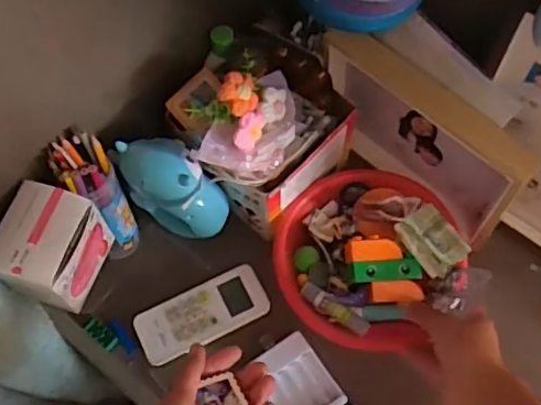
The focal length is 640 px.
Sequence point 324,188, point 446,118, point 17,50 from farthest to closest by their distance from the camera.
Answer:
1. point 324,188
2. point 446,118
3. point 17,50

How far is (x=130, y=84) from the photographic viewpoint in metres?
0.576

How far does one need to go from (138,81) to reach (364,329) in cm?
30.7

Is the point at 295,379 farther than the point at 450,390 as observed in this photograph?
Yes

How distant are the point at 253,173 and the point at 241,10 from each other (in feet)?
0.582

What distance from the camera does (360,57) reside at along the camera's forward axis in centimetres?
57.5

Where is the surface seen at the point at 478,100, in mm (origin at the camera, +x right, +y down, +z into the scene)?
(170, -83, 531)

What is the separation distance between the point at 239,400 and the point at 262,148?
8.43 inches

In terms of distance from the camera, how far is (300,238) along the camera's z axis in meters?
0.628

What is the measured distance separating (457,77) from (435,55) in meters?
0.026

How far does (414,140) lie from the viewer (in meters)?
0.631

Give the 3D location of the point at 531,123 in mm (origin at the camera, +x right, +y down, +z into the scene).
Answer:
(220, -66, 547)

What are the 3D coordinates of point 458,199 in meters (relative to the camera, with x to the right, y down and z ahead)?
(0.185, -0.003, 0.635)

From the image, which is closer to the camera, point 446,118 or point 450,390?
point 450,390

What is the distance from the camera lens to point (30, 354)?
1.893ft

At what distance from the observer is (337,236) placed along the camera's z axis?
623 mm

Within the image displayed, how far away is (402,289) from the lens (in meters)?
0.587

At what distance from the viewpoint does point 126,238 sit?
24.77 inches

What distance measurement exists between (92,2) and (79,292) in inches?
9.33

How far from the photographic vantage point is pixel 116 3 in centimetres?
50.3

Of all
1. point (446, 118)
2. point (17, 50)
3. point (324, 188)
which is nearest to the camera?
point (17, 50)

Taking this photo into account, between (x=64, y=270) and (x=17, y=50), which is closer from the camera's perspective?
(x=17, y=50)

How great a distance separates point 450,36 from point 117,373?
417mm
